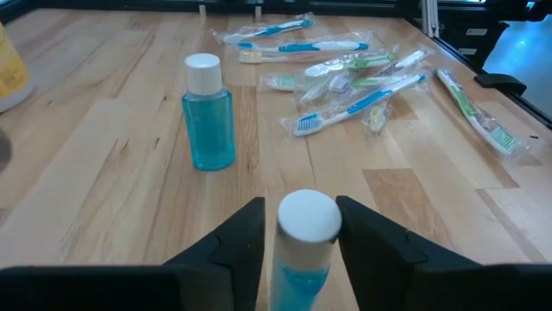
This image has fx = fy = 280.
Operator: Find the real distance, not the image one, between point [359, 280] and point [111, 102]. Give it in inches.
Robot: ~12 in
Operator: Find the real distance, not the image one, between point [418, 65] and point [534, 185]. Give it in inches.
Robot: ~9 in
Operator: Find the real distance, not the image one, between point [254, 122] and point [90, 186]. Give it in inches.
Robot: ~6 in
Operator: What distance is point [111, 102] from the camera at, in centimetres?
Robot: Estimated at 30 cm.
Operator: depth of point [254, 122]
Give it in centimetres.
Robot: Roughly 29 cm.
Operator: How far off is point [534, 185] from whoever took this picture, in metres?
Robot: 0.24 m or so.
